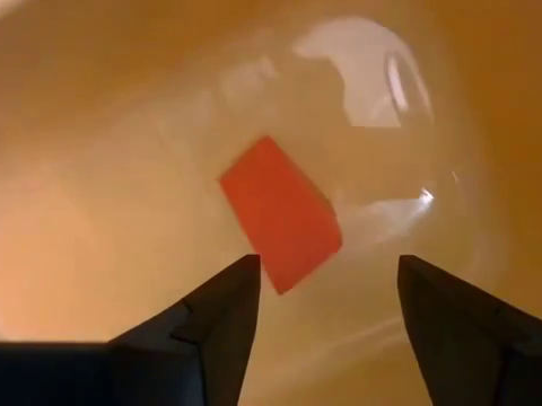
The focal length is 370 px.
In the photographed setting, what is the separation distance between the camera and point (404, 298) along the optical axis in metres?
0.096

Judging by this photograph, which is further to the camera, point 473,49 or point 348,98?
point 348,98

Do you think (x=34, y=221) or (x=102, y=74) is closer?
(x=102, y=74)

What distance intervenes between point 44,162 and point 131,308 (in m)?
0.076

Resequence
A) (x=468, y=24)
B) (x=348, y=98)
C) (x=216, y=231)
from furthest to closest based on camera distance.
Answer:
(x=216, y=231), (x=348, y=98), (x=468, y=24)

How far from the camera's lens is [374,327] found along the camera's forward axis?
0.559 ft

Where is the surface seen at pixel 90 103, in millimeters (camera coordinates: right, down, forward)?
(-70, -39, 147)

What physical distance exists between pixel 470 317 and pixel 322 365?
126mm

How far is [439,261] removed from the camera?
0.518 ft

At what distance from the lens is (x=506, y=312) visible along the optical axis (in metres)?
0.065

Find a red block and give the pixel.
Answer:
[278,212]

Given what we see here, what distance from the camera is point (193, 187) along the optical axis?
158 mm

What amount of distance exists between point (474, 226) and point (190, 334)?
136 mm

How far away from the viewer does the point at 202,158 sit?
0.154m

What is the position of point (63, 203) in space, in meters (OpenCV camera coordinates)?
(-0.091, 0.000, 0.166)

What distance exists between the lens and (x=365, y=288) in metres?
0.165

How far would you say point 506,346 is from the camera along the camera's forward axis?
56 millimetres
